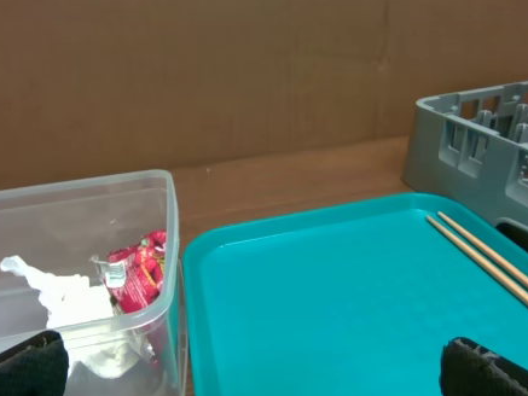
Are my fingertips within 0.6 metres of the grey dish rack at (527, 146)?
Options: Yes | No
Yes
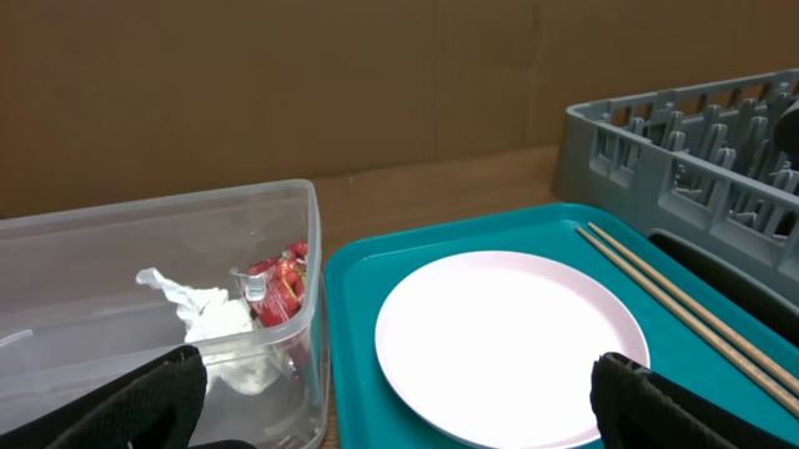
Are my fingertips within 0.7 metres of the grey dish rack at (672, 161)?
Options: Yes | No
Yes
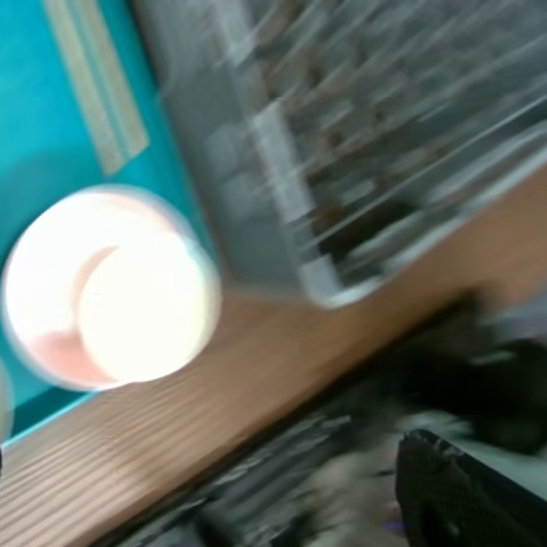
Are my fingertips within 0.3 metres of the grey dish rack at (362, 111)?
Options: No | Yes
No
